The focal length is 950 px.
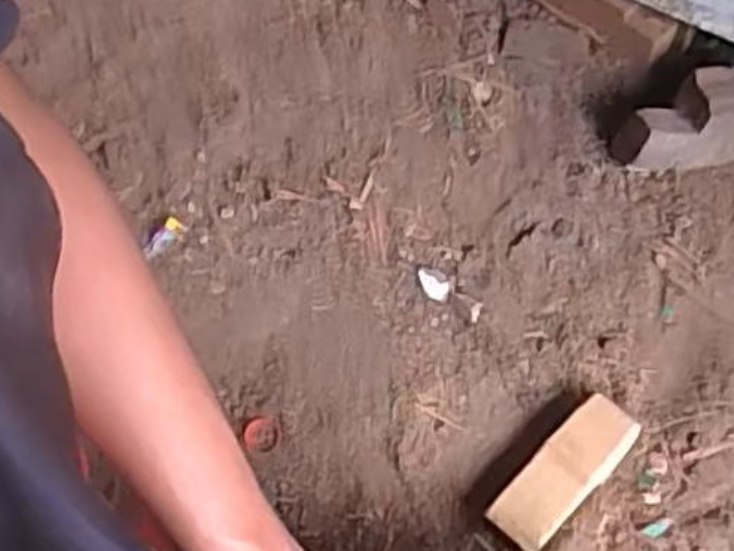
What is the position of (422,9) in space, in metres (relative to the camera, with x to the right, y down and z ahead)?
(0.051, -0.245, 0.874)

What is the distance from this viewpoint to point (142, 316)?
420mm

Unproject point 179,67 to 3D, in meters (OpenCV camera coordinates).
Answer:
(-0.168, -0.186, 0.855)

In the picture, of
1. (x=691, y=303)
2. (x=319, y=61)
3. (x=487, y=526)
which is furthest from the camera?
(x=319, y=61)

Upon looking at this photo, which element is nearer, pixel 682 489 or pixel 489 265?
pixel 682 489

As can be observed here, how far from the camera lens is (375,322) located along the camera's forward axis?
2.452 feet

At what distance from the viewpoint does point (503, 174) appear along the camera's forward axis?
2.636 ft

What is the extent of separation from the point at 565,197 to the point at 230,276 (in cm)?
28.6

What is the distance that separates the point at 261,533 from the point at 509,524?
251 millimetres

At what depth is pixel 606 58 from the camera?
0.83m

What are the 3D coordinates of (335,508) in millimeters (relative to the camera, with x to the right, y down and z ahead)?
(-23, 169, 690)

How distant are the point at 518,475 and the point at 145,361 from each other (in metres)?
0.34

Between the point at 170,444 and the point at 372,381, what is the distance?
12.04 inches

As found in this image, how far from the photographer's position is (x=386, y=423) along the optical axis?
70.8 cm

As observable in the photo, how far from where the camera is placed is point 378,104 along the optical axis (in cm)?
83.6

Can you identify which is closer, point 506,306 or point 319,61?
point 506,306

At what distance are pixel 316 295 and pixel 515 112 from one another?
0.24m

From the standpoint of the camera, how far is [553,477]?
667 mm

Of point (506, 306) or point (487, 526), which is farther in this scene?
point (506, 306)

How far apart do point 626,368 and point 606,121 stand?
0.743 ft

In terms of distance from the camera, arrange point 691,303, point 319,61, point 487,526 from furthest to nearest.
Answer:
point 319,61 > point 691,303 > point 487,526

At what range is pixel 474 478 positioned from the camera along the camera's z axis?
694 millimetres

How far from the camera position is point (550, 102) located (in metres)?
0.83
